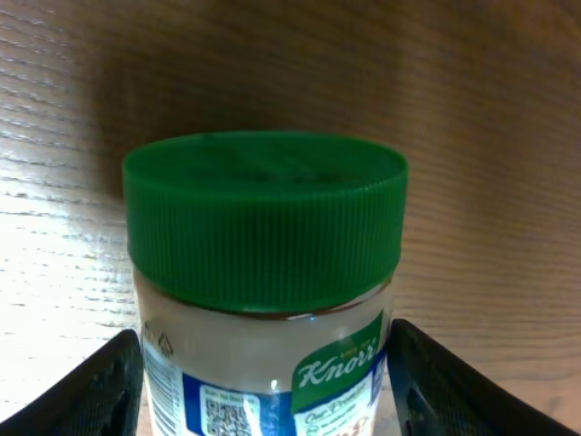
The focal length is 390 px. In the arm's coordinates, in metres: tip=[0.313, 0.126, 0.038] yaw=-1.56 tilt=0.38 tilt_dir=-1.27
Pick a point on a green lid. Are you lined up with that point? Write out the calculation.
Green lid: pixel (265, 210)
Where the gripper would land: (254, 360)
Offset right in the picture ~ -0.005 m (measured in the arm's xy plane; from this camera angle, the point appears right of the landing spot)
Offset up in the picture ~ 0.044 m
Picture right, in the arm's axes = (cos(yaw), sin(yaw)) = (cos(-1.56), sin(-1.56)) = (0.011, -1.000)
Picture up, in the arm's axes = (-sin(yaw), cos(yaw)) = (1.000, 0.011)
Move = offset right * picture right + offset up * picture up = -0.005 * (0.011, -1.000) + 0.044 * (1.000, 0.011) = (0.044, 0.005) m
New position = tip + move = (0.313, 0.126) + (0.044, 0.005) = (0.357, 0.131) m
Length of the move = sqrt(0.044**2 + 0.005**2) = 0.044 m
Lined up (within 0.02 m)? 0.044 >= 0.02, so no
